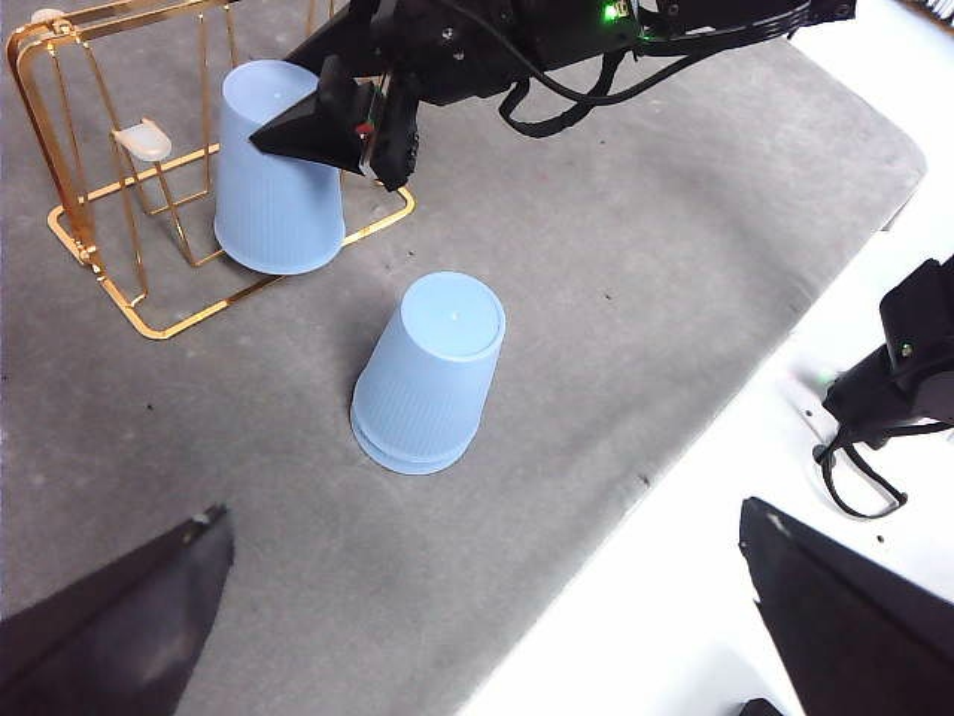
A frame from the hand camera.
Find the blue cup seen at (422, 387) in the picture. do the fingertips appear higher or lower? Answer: Lower.
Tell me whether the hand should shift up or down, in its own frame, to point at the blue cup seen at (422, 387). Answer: Down.
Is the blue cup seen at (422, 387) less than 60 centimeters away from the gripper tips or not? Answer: Yes.
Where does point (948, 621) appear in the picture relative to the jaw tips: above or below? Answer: Below.
